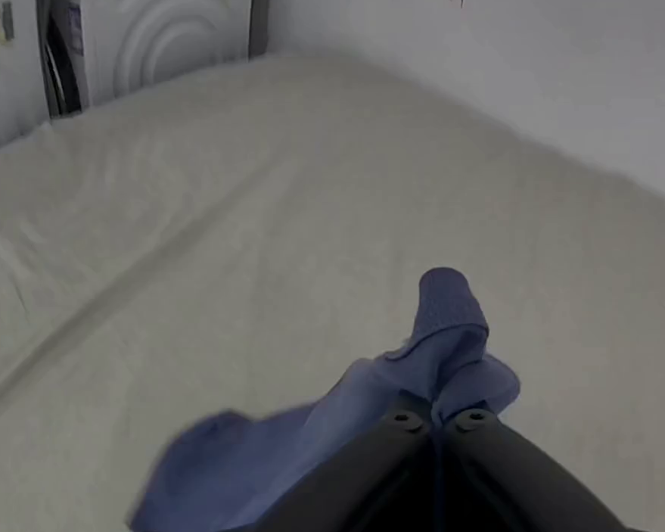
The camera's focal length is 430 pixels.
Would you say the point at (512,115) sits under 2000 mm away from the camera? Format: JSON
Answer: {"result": true}
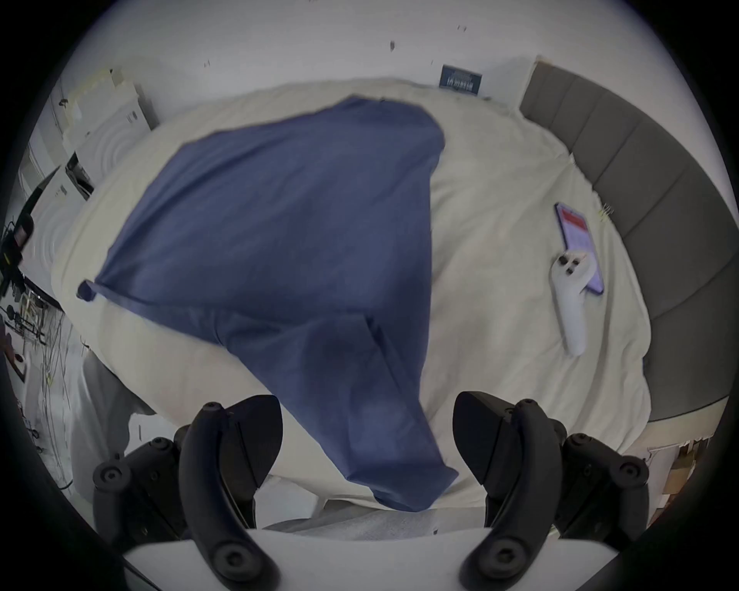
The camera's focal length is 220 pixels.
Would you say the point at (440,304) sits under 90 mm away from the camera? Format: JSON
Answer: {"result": false}
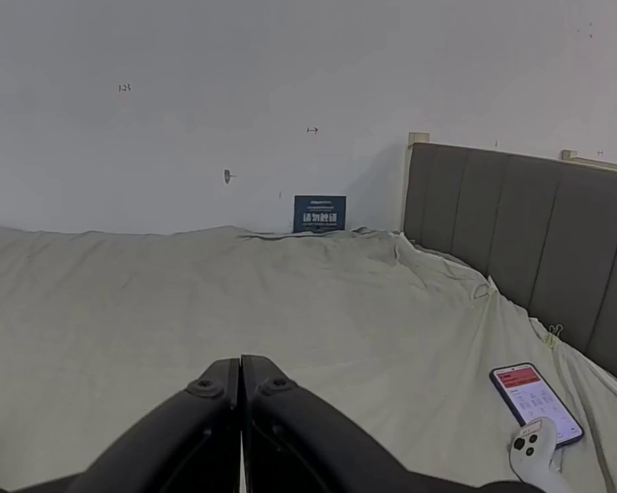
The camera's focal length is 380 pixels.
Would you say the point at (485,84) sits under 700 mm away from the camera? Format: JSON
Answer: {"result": false}
